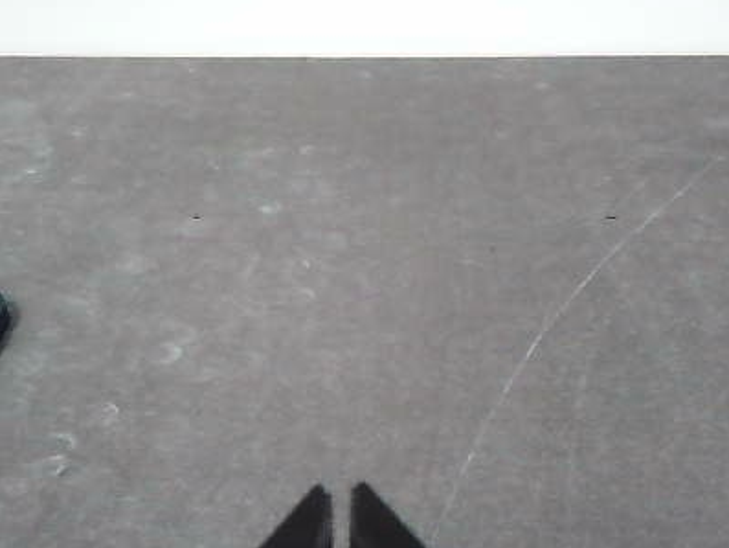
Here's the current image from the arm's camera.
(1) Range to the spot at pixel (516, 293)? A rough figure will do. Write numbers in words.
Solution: Fifteen inches
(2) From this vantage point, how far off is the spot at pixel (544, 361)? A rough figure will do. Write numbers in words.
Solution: Thirteen inches
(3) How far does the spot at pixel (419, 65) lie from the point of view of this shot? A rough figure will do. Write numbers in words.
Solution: Twenty-seven inches
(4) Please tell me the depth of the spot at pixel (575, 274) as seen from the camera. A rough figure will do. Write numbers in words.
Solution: Sixteen inches
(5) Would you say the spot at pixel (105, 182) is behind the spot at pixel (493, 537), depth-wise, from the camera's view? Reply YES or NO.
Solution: YES
